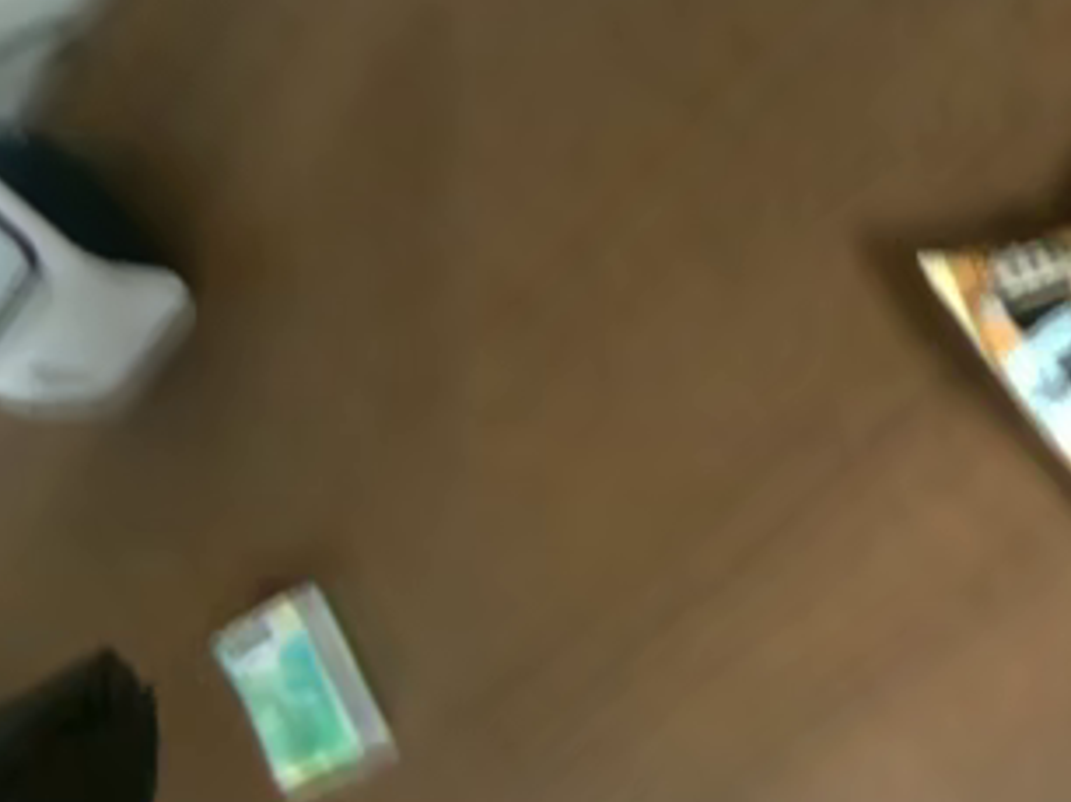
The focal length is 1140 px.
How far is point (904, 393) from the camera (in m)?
0.412
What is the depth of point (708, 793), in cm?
45.6
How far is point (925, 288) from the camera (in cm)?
40.6
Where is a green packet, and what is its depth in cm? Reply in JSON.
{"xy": [285, 653], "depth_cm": 52.6}
